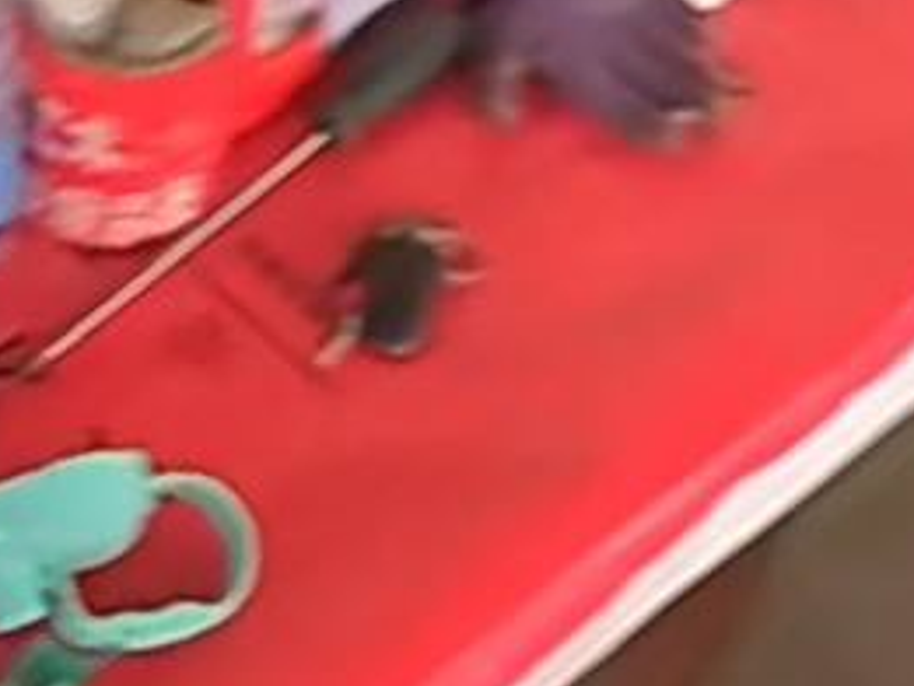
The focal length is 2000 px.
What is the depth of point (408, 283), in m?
0.90
